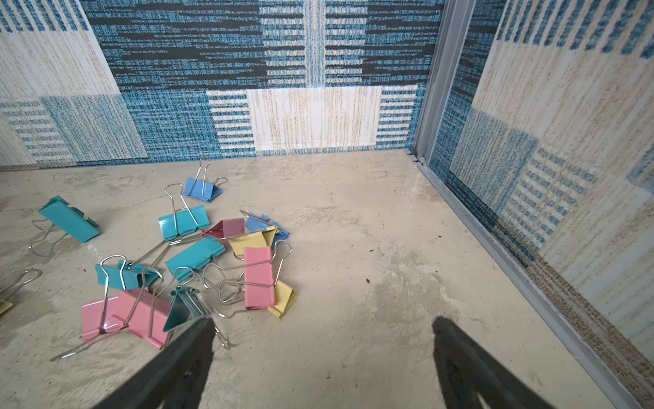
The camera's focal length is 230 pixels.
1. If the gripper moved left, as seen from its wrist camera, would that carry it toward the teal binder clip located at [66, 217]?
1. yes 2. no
1
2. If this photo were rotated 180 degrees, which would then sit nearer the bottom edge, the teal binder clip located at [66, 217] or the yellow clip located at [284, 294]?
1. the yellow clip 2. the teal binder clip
2
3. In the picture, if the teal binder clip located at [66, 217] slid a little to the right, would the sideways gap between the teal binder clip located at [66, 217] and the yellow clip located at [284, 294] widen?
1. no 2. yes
1
